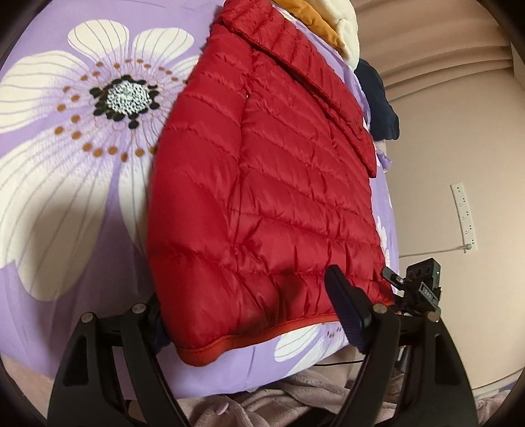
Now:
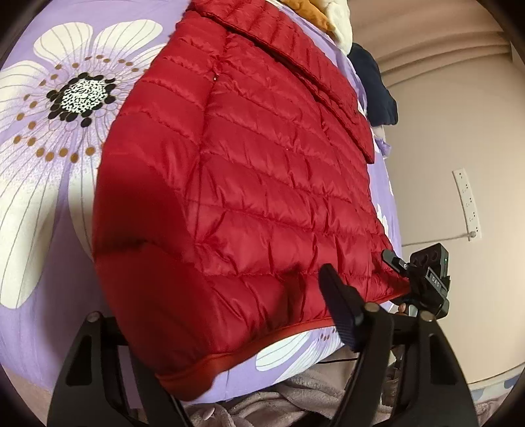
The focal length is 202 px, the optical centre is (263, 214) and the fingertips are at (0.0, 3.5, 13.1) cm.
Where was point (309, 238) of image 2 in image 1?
[325, 244]
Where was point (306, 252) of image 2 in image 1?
[323, 256]
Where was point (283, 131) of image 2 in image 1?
[303, 149]
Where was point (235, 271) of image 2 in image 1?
[266, 269]
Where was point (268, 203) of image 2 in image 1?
[294, 212]
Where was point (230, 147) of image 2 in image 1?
[264, 162]
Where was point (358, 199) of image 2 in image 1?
[362, 211]
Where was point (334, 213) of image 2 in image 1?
[345, 223]
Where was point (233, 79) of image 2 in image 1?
[263, 98]
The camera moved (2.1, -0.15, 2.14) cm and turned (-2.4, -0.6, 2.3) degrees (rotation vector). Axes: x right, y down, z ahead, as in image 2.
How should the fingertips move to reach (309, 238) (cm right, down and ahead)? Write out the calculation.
In image 1: (325, 244)
Lens distortion: too large to triangulate
Depth by eye ≈ 14.0 cm
Right of the camera = (x − centre x) × depth ÷ focal length = (309 − 263) × 14.0 ÷ 202 = 3.2 cm
Down from the camera = (y − centre y) × depth ÷ focal length = (238 − 214) × 14.0 ÷ 202 = 1.7 cm
From the fingertips = (right, down, depth) − fingertips = (3.2, 1.7, 14.0) − (0.0, 3.5, 13.1) = (3.2, -1.8, 0.9) cm
Between the fingers? maybe
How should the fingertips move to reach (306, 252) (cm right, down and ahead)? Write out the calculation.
In image 1: (323, 256)
Lens distortion: too large to triangulate
Depth by eye ≈ 13.4 cm
Right of the camera = (x − centre x) × depth ÷ focal length = (306 − 263) × 13.4 ÷ 202 = 2.9 cm
Down from the camera = (y − centre y) × depth ÷ focal length = (252 − 214) × 13.4 ÷ 202 = 2.5 cm
From the fingertips = (right, down, depth) − fingertips = (2.9, 2.5, 13.4) − (0.0, 3.5, 13.1) = (2.9, -1.0, 0.3) cm
Between the fingers? maybe
